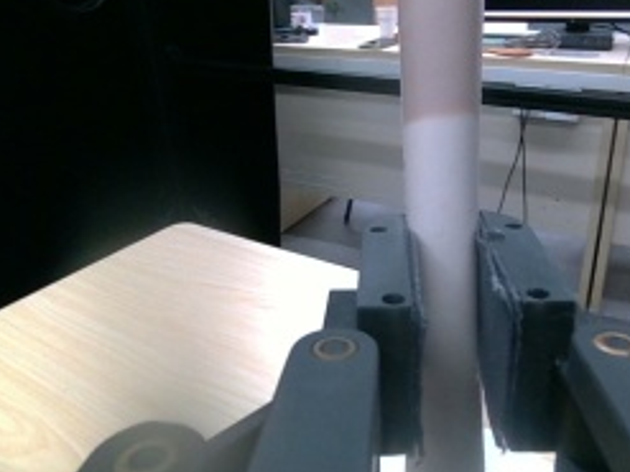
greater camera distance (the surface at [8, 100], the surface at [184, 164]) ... the surface at [184, 164]
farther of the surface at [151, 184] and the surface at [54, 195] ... the surface at [151, 184]
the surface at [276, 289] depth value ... 0.66 metres
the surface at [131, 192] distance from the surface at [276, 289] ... 1.21 metres
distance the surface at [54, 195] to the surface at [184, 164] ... 0.37 metres
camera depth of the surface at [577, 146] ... 1.43 metres
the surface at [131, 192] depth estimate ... 1.74 metres
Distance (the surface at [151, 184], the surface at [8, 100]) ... 0.47 metres
